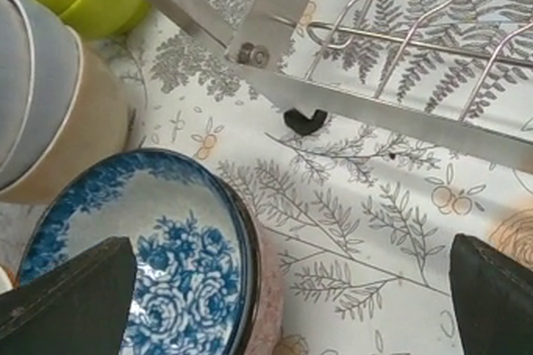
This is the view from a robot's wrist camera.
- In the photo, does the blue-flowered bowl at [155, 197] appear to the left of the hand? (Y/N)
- Y.
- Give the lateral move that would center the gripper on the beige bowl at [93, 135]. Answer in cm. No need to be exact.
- My estimate is 12 centimetres to the left.
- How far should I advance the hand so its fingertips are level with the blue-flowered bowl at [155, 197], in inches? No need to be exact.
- 4 inches in the pointing direction.
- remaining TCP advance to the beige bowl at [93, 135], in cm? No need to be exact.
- About 16 centimetres along the axis.
